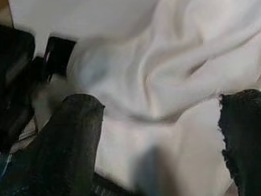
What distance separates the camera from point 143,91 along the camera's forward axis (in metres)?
0.16

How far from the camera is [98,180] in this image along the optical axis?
0.378ft

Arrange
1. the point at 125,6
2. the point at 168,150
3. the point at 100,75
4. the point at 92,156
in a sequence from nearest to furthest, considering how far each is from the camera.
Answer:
the point at 92,156
the point at 168,150
the point at 100,75
the point at 125,6

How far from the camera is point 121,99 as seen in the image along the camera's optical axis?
0.16 m

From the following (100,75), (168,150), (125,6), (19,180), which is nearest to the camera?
(19,180)

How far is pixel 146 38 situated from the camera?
0.19 m

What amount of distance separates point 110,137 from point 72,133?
9.3 cm

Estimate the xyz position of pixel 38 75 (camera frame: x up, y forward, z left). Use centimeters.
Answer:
(1.2, 17.6, 5.0)

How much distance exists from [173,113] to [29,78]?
0.251 ft

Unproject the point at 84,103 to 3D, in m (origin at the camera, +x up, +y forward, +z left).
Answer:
(-0.002, 0.095, 0.013)

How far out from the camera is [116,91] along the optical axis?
0.545 feet

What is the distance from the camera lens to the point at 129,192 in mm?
116

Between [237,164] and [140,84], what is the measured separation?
0.258 ft

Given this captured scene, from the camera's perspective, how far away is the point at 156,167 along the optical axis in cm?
13.9

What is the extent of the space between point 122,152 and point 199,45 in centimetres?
7.1

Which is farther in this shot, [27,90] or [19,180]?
[27,90]

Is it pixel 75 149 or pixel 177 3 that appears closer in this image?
pixel 75 149

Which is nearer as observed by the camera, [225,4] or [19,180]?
[19,180]

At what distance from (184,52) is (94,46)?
0.169ft

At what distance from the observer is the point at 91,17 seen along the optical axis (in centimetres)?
27.0

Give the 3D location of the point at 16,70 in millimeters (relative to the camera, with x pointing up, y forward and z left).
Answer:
(13, 152, 53)

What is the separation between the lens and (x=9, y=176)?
0.07 meters

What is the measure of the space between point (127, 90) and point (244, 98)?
0.258 feet
